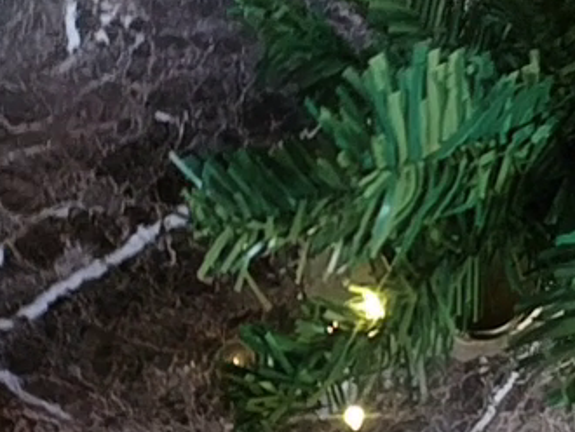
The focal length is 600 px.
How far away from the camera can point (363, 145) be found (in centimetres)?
10.6

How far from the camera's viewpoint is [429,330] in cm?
16.2

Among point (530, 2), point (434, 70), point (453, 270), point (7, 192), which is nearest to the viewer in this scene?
point (434, 70)

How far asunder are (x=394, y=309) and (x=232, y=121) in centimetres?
14.4

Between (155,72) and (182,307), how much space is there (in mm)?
106

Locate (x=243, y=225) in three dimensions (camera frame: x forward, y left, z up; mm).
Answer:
(142, 11, -2)

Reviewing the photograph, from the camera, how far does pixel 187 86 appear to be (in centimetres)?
26.7

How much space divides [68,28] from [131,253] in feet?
0.349

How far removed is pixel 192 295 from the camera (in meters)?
0.238

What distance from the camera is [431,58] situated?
0.337ft

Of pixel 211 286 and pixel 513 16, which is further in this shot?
pixel 211 286

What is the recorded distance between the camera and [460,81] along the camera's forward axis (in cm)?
11.0

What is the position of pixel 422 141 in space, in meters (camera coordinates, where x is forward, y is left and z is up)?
(0.113, -0.026, 0.014)

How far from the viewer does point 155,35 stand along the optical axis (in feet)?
0.881

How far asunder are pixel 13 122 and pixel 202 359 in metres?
0.123

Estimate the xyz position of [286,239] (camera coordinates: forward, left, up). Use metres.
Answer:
(0.148, 0.000, -0.006)

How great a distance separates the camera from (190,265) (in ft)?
0.792

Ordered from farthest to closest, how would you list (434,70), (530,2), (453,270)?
(453,270), (530,2), (434,70)

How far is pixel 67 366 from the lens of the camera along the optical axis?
20.7cm

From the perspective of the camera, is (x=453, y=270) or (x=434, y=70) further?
(x=453, y=270)

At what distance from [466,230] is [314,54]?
0.064 m

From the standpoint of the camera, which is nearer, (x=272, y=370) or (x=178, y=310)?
(x=272, y=370)

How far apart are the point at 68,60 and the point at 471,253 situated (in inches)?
7.36
